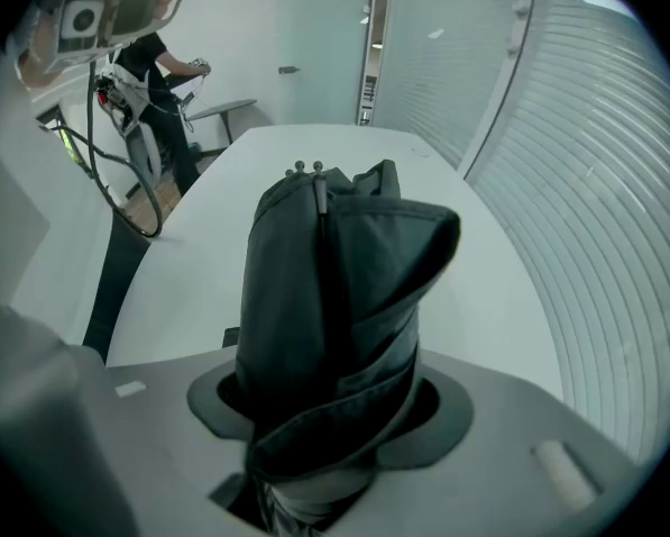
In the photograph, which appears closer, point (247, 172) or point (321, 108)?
point (247, 172)

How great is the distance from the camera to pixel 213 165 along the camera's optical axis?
312mm

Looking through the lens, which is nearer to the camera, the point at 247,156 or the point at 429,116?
the point at 247,156

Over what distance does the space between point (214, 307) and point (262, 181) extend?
22.8 centimetres

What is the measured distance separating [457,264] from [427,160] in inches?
12.29

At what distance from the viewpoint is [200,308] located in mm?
150

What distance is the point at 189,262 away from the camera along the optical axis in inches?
7.03

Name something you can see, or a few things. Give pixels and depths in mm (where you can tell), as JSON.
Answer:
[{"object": "desk", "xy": [207, 224], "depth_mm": 213}, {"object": "umbrella", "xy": [332, 281]}]

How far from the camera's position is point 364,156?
327mm

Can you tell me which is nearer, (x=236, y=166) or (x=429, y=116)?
(x=236, y=166)

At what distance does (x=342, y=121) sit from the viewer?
1719 millimetres

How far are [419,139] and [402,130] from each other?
32.0 centimetres

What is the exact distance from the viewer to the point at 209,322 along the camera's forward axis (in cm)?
14.3

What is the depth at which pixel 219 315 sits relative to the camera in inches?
5.83

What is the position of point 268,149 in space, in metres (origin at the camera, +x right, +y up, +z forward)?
(-0.160, 0.286, 0.342)

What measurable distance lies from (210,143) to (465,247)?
332.0 cm

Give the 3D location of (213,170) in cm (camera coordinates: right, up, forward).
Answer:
(-27.4, 22.0, 30.0)

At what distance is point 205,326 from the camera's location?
141 mm
